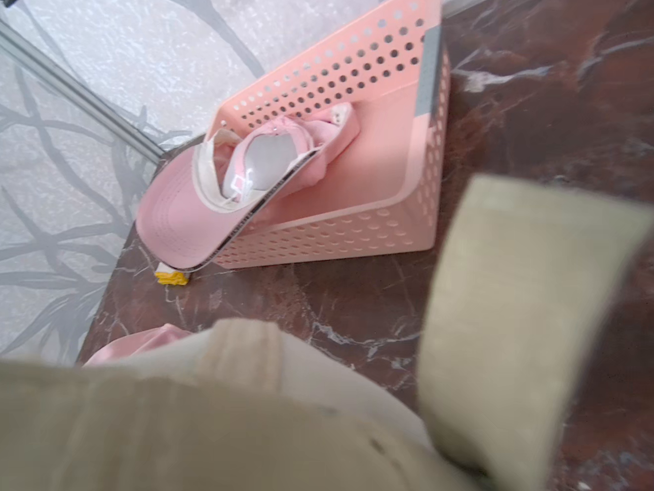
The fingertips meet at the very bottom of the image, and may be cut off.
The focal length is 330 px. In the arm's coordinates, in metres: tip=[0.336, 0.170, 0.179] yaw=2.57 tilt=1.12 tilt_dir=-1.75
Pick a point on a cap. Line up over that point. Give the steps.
Cap: pixel (178, 474)
Spot straight below the gripper: (452, 485)
Gap right in the picture ≈ 0.012 m (measured in the arm's xy plane; from this camera angle, the point appears left of the landing spot)
Gap up in the picture ≈ -0.002 m
Picture right, in the arm's axes = (cos(yaw), sin(yaw)) = (cos(2.57), sin(2.57)) = (-0.841, 0.541)
Picture up, in the arm's axes = (-sin(yaw), cos(yaw)) = (-0.541, -0.841)
Move = gap right × picture right + gap up × picture up = 0.012 × (-0.841, 0.541) + (-0.002) × (-0.541, -0.841) = (-0.009, 0.008) m
New position = tip + move = (0.336, 0.170) + (-0.009, 0.008) = (0.327, 0.178) m
Length of the move = √((-0.009)² + 0.008²) = 0.012 m
Lined up to begin with (within 0.02 m)? 0.012 < 0.02, so yes
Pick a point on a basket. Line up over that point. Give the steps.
Basket: pixel (331, 232)
Spot straight below the gripper: (452, 485)
Gap right in the picture ≈ -0.042 m
Gap up in the picture ≈ 0.172 m
Picture right, in the arm's axes = (cos(yaw), sin(yaw)) = (cos(2.57), sin(2.57)) = (-0.841, 0.541)
Picture up, in the arm's axes = (-sin(yaw), cos(yaw)) = (-0.541, -0.841)
Move = gap right × picture right + gap up × picture up = -0.042 × (-0.841, 0.541) + 0.172 × (-0.541, -0.841) = (-0.058, -0.167) m
New position = tip + move = (0.336, 0.170) + (-0.058, -0.167) = (0.278, 0.003) m
Length of the move = √((-0.058)² + (-0.167)²) = 0.177 m
Lined up to begin with (within 0.02 m)? 0.177 ≥ 0.02, so no
